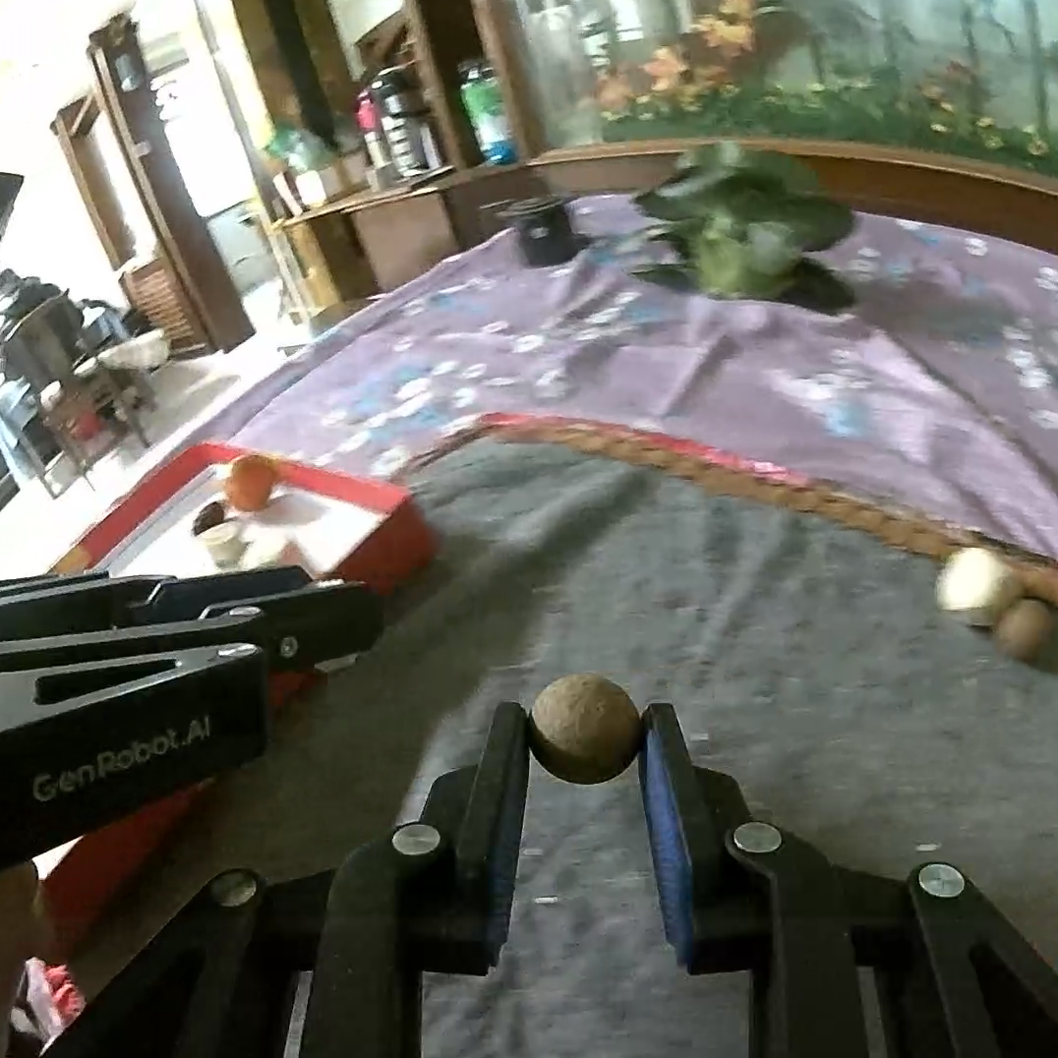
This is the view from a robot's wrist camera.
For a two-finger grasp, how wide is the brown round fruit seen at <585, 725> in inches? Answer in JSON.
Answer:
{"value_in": 0.8}
